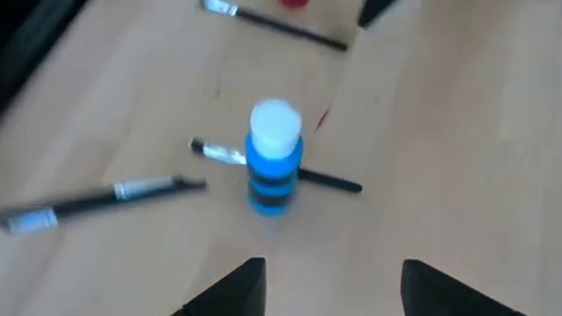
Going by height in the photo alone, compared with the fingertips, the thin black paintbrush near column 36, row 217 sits higher.
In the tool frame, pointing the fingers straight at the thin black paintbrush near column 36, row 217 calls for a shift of 19.6 cm to the left and 4.9 cm down.
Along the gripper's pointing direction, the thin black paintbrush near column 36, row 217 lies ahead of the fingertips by 16.3 cm.
